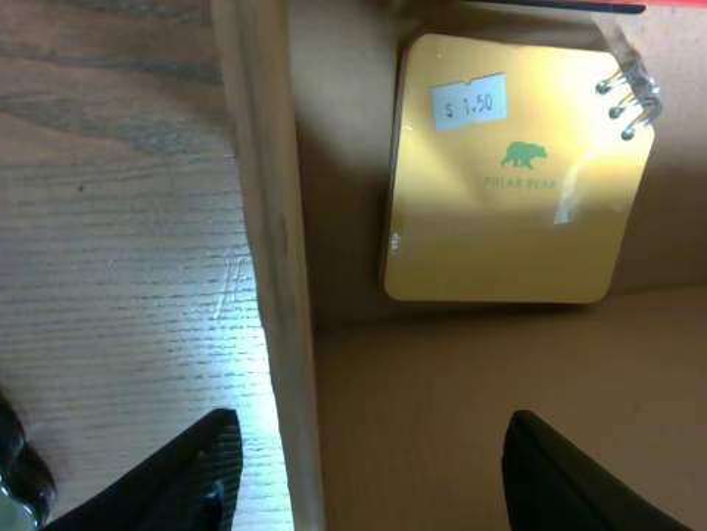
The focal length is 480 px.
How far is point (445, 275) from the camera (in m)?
0.162
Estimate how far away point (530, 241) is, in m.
0.161
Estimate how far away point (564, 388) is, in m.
0.140
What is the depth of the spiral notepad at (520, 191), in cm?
15.2
